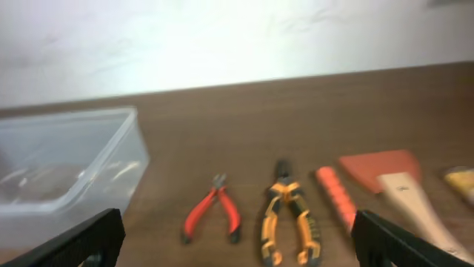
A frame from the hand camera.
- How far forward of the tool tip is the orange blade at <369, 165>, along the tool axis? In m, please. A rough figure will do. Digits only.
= 0.21
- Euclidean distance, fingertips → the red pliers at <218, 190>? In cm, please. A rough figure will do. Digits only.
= 25
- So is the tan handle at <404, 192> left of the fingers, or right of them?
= right
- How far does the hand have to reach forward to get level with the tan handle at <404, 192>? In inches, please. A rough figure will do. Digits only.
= 6
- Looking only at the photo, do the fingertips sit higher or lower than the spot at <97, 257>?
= higher
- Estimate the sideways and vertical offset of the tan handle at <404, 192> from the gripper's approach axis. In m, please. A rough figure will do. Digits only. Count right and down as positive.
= (0.20, 0.11)
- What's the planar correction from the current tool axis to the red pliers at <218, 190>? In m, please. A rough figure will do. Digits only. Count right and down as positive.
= (-0.02, 0.14)
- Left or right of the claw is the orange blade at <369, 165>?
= right
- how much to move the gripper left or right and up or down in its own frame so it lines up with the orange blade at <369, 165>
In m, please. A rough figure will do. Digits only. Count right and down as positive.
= (0.18, 0.11)
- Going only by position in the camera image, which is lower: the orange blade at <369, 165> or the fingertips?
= the fingertips
